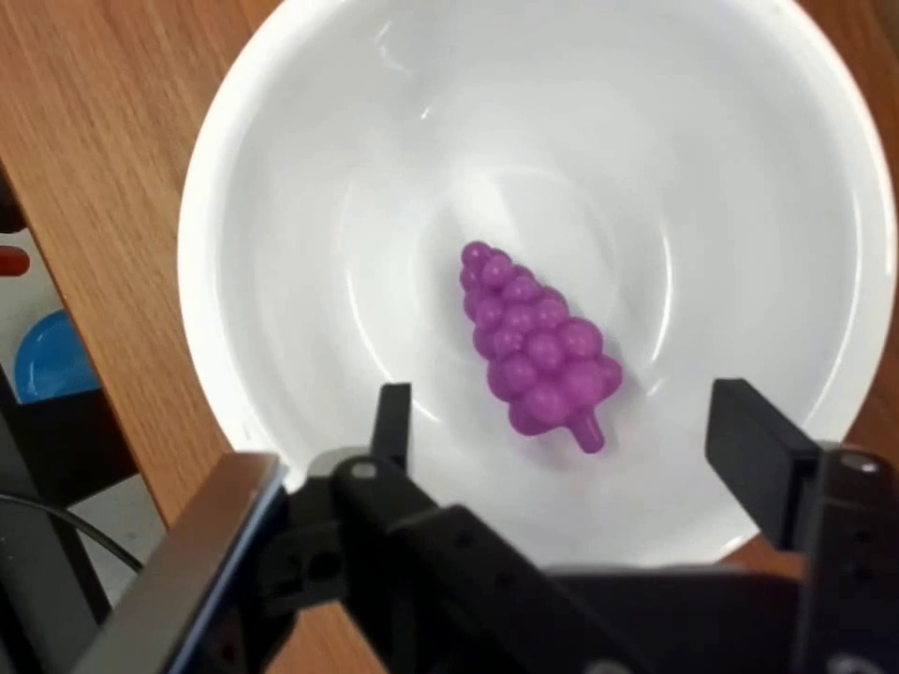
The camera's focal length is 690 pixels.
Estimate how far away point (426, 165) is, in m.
0.255
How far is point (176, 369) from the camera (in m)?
0.282
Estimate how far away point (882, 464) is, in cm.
12.0
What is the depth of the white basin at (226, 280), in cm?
19.8
